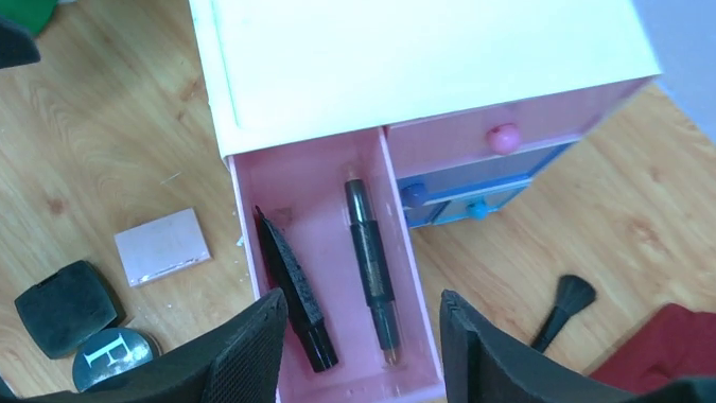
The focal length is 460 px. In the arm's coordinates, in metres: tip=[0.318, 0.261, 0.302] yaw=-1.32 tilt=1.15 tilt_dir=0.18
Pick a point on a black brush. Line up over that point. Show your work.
Black brush: at (285, 270)
Where the gripper would land: (345, 331)
Error right in the image ~ -0.035 m
Error up in the image ~ 0.031 m
Image right, in the arm's axes = (cos(yaw), sin(yaw)) = (cos(-1.32), sin(-1.32)) = (0.248, -0.969)
Image up, in the arm's axes = (-sin(yaw), cos(yaw)) = (0.969, 0.248)
Move = error right * image right + error up * image up = -0.035 * (0.248, -0.969) + 0.031 * (0.969, 0.248) = (0.021, 0.042) m
Target = tip + move = (0.318, 0.261) + (0.021, 0.042) = (0.339, 0.303) m
Distance to move = sqrt(0.021**2 + 0.042**2) = 0.047 m
Lined up before moving (within 0.02 m)? 0.047 >= 0.02, so no
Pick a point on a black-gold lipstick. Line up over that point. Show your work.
Black-gold lipstick: at (363, 225)
Where the gripper would land: (345, 331)
Error right in the image ~ 0.008 m
Error up in the image ~ 0.060 m
Image right, in the arm's axes = (cos(yaw), sin(yaw)) = (cos(-1.32), sin(-1.32)) = (0.248, -0.969)
Image up, in the arm's axes = (-sin(yaw), cos(yaw)) = (0.969, 0.248)
Move = error right * image right + error up * image up = 0.008 * (0.248, -0.969) + 0.060 * (0.969, 0.248) = (0.060, 0.007) m
Target = tip + move = (0.318, 0.261) + (0.060, 0.007) = (0.378, 0.268) m
Distance to move = sqrt(0.060**2 + 0.007**2) = 0.060 m
Lined up before moving (within 0.02 m)? 0.060 >= 0.02, so no
